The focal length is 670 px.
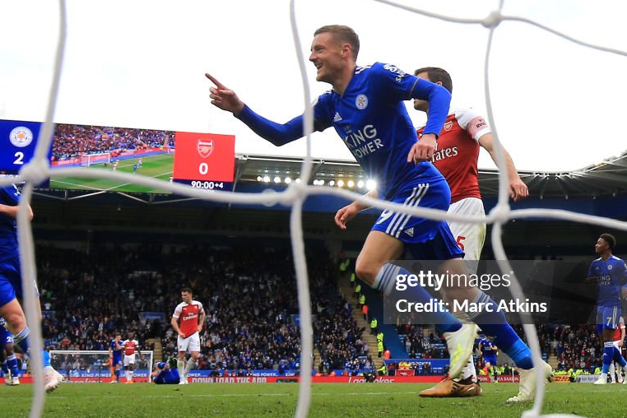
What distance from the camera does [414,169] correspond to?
3.76 m

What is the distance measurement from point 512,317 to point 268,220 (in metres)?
15.9

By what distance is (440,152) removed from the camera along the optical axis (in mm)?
4848

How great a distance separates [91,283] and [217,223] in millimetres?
5222

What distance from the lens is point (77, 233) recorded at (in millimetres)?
25249

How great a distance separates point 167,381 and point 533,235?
19.2m

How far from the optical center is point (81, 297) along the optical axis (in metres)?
22.8

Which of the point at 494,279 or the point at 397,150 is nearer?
the point at 397,150

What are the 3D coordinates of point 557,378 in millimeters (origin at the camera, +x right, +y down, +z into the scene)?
(7077, 4904, 19774)

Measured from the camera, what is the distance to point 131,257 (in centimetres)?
2493

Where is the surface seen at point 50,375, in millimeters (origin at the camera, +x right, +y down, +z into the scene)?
(-1999, 1266, 5109)

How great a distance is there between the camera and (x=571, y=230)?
2704cm

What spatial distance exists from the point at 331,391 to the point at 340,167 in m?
14.7

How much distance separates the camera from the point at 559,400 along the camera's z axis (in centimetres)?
503

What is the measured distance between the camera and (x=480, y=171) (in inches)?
836

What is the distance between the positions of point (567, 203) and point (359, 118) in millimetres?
23139

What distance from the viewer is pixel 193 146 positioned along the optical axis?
1921cm

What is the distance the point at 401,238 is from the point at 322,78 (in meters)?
0.98

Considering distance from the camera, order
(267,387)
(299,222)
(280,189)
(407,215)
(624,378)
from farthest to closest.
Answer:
(280,189)
(624,378)
(267,387)
(407,215)
(299,222)

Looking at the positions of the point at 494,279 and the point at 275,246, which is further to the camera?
the point at 275,246

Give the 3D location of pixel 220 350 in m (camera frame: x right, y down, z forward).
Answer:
(-2.88, 4.38, 20.97)

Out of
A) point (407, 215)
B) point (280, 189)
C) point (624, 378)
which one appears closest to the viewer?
point (407, 215)

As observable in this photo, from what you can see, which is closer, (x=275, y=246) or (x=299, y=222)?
(x=299, y=222)
